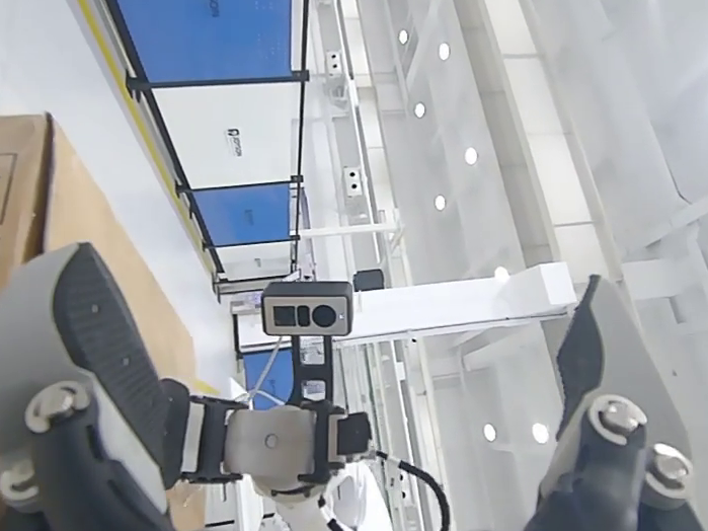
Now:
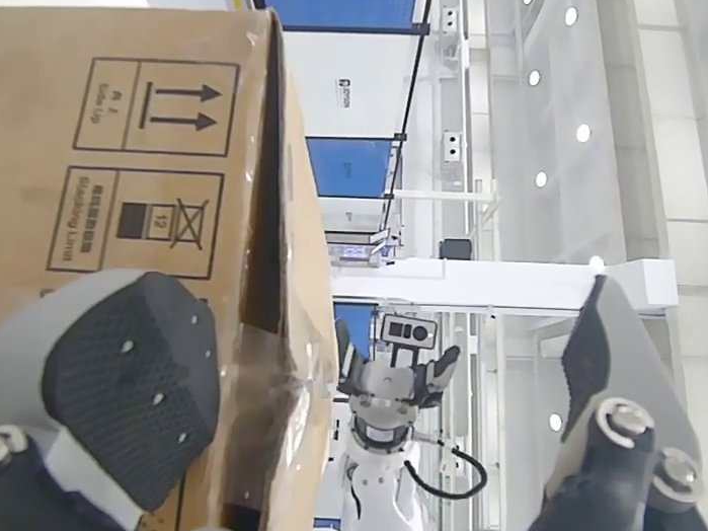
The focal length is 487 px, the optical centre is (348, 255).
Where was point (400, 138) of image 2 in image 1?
[297, 180]
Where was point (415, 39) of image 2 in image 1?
[296, 85]
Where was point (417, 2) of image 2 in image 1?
[293, 51]
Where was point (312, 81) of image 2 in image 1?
[199, 134]
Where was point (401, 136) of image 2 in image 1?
[297, 178]
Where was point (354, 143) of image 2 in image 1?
[251, 190]
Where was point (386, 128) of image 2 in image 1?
[282, 171]
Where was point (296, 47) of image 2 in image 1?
[177, 103]
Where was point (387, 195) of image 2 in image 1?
[293, 236]
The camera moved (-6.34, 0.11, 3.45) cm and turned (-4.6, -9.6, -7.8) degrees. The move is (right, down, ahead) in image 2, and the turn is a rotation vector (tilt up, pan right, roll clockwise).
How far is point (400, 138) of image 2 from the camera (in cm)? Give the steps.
In image 1: (297, 180)
Lens distortion: small
Corrected for the turn = (297, 180) rotated by (4.6, 9.6, 7.8) degrees = (392, 139)
Shift in x = 392 - 400 = -8 px, too small to triangulate
Estimated depth: about 432.0 cm
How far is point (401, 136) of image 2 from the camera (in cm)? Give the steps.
In image 1: (297, 178)
Lens distortion: small
Corrected for the turn = (297, 178) rotated by (4.6, 9.6, 7.8) degrees = (392, 137)
Shift in x = 392 - 401 = -9 px, too small to triangulate
Estimated depth: about 429.1 cm
